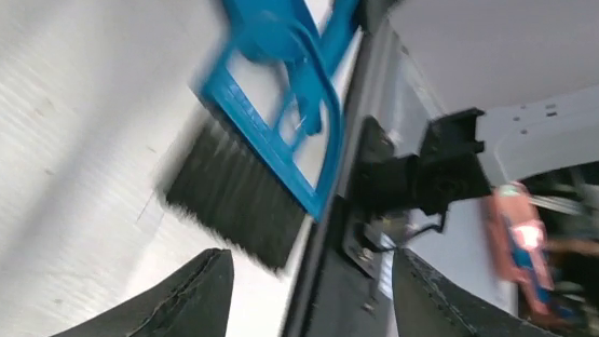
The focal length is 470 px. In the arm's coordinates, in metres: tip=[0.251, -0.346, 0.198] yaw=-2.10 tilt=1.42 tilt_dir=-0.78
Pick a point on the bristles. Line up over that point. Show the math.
Bristles: at (231, 197)
Spot straight below the gripper: (36, 308)
Offset right in the picture ≈ -0.027 m (measured parallel to the ground, though from here the point appears right of the landing spot)
Offset up in the picture ≈ 0.016 m
Picture right, in the arm's axes = (cos(yaw), sin(yaw)) = (cos(-2.10), sin(-2.10)) = (-0.505, -0.863)
Picture up, in the arm's axes = (-sin(yaw), cos(yaw)) = (0.863, -0.505)
Move = offset right × picture right + offset up × picture up = -0.027 × (-0.505, -0.863) + 0.016 × (0.863, -0.505) = (0.027, 0.015) m
Target = tip + move = (0.251, -0.346) + (0.027, 0.015) = (0.278, -0.331) m
Length of the move = √(0.027² + 0.015²) = 0.031 m
Lined up already (within 0.02 m)? 0.031 ≥ 0.02, so no
